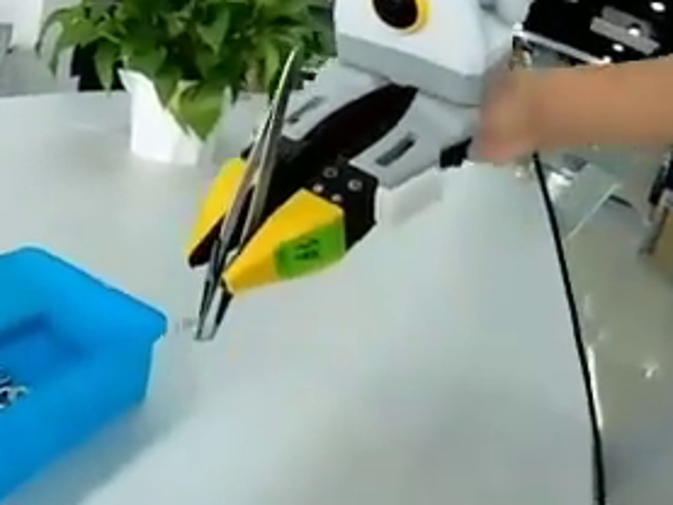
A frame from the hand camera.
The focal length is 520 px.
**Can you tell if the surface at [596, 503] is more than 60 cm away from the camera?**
Nope

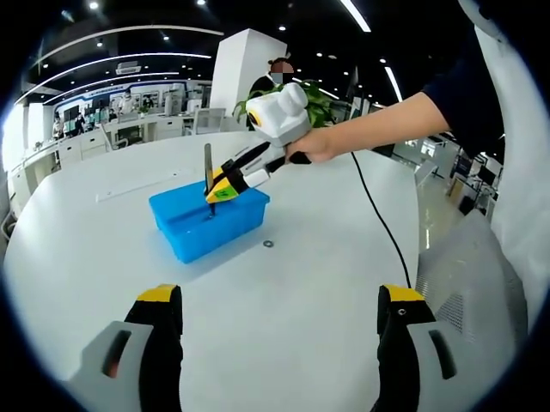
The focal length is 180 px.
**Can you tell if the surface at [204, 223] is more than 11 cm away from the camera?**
Yep

